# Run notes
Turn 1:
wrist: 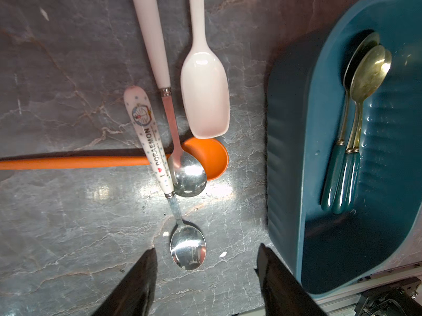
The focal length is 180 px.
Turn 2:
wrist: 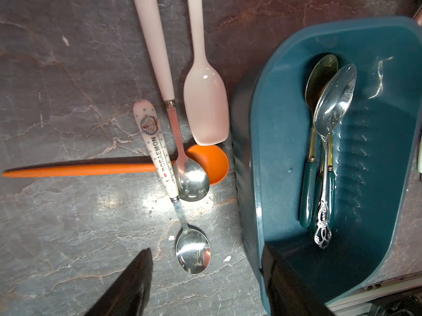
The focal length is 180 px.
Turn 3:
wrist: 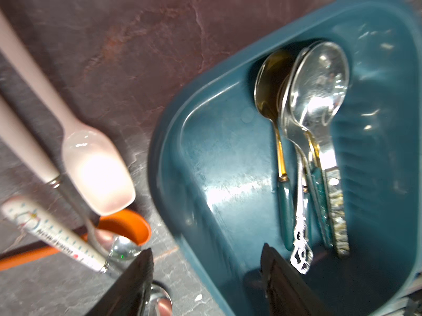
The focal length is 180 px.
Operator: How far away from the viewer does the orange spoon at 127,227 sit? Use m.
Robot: 0.147 meters
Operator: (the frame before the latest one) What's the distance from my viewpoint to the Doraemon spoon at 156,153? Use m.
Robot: 0.139 meters
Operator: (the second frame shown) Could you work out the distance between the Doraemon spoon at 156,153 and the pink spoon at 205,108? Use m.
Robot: 0.053 meters
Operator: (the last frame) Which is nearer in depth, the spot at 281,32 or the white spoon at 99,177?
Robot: the spot at 281,32
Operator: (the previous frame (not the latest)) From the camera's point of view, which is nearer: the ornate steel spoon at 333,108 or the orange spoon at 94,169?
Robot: the orange spoon
